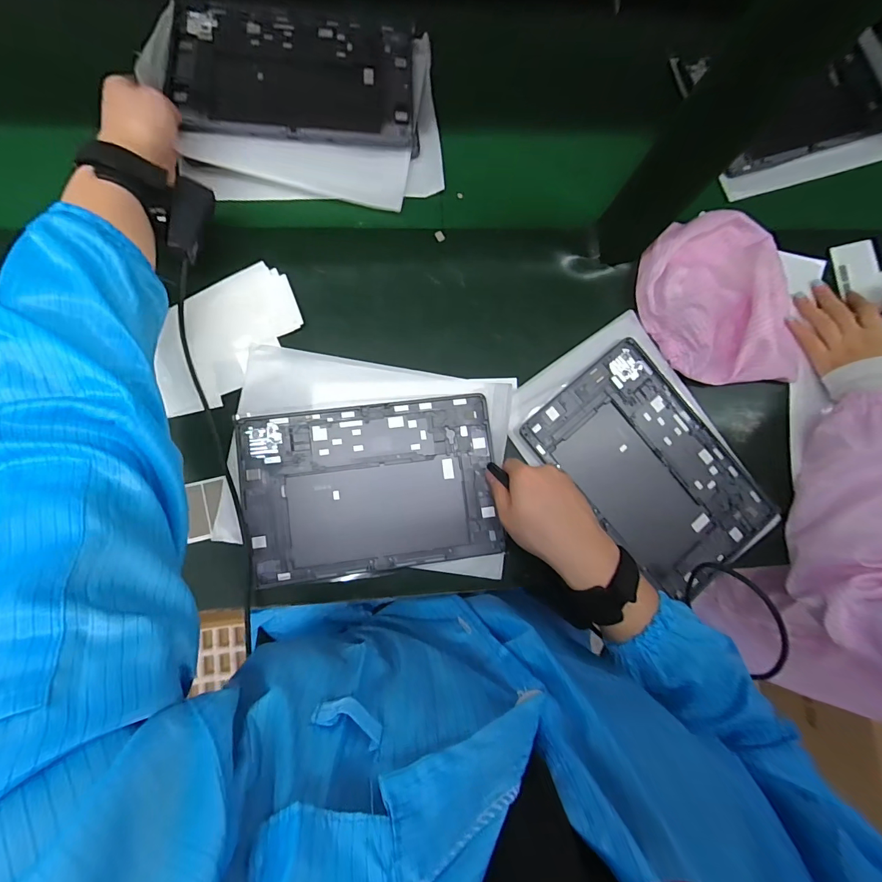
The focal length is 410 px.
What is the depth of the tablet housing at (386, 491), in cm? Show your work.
Opposite edges: (239, 484), (495, 457)
Real size ~ 26.4 cm
Size in the image = sqrt((495 - 239)**2 + (484 - 457)**2) = 257 px
Distance = focal length * real size / size in the image = 410 * 26.4 / 257 = 42.1 cm
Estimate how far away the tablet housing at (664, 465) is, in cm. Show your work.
Opposite edges: (570, 379), (741, 557)
Real size ~ 26.7 cm
Size in the image = sqrt((741 - 570)**2 + (557 - 379)**2) = 247 px
Distance = focal length * real size / size in the image = 410 * 26.7 / 247 = 44.3 cm
